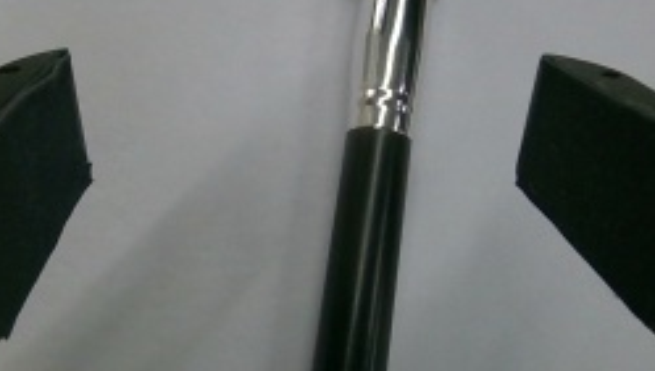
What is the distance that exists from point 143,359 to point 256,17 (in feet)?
0.321

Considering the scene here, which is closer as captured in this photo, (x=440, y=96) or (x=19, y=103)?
(x=19, y=103)

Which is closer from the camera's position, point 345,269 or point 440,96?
point 345,269

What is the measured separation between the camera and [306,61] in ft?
0.534

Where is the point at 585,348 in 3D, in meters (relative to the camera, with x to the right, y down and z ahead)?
(0.064, 0.041, 0.154)

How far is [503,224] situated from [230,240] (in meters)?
0.073

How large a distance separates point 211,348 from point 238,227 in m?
0.030

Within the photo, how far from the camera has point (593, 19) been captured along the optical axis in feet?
0.605

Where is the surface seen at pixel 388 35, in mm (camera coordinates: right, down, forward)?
(16, -39, 149)

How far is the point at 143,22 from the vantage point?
0.157m

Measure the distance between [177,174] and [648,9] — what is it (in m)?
0.158

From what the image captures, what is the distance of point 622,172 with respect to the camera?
86mm

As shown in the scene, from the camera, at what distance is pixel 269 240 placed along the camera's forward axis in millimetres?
147

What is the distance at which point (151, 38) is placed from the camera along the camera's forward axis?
0.512 ft

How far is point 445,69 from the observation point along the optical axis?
17.0cm

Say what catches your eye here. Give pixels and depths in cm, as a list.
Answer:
- brush [380,180]: 14.0 cm

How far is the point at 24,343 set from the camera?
0.130m

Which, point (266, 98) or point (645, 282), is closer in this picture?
point (645, 282)
